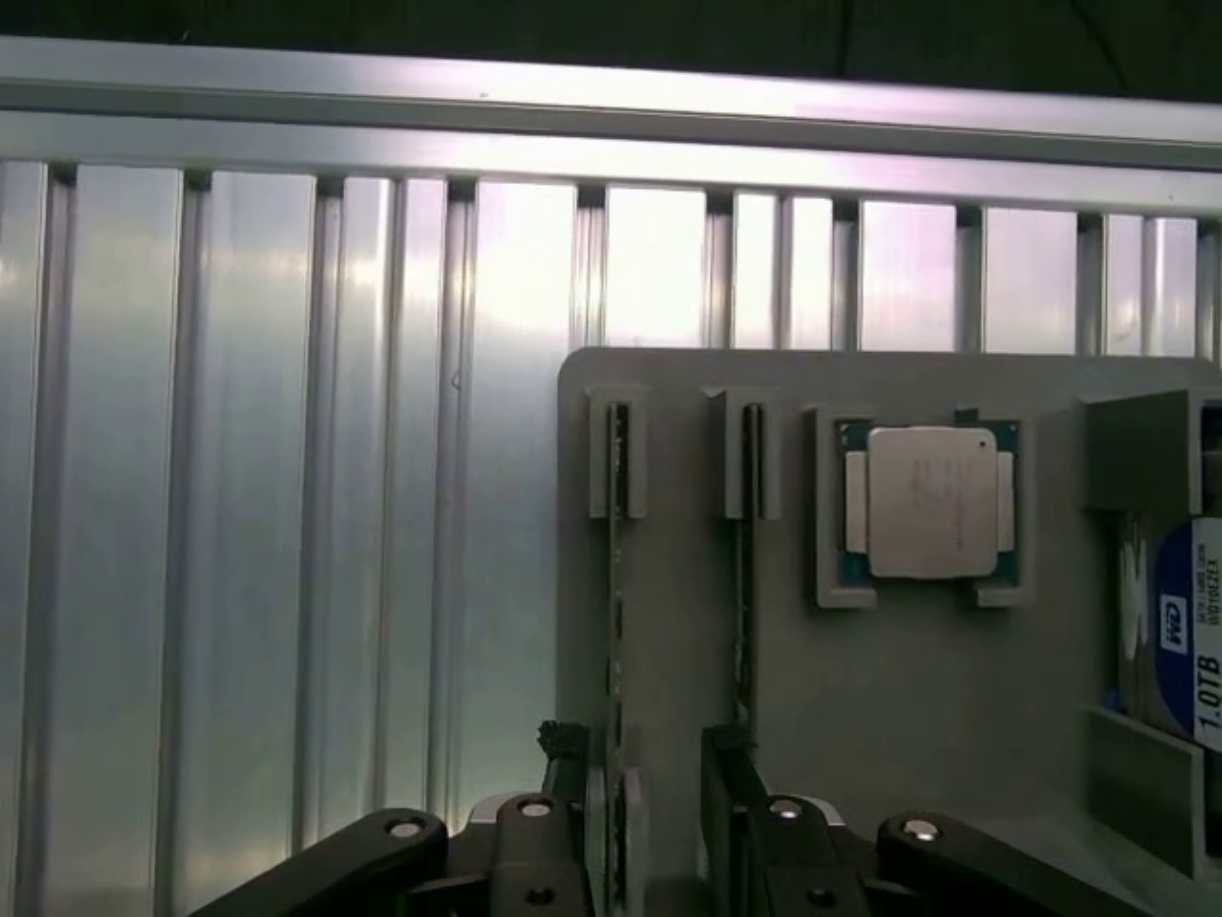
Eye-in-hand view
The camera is 22.9 cm above the table.
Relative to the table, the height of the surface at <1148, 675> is 2.5 cm.
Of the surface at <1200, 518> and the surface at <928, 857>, the surface at <1200, 518> is lower.
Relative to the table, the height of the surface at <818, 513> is 1.8 cm.
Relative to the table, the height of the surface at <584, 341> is 0.0 cm.
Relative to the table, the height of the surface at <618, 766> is 1.6 cm.
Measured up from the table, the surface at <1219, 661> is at 4.8 cm.
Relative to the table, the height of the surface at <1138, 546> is 2.2 cm.
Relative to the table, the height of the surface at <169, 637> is 0.0 cm.
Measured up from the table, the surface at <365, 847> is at 13.6 cm.
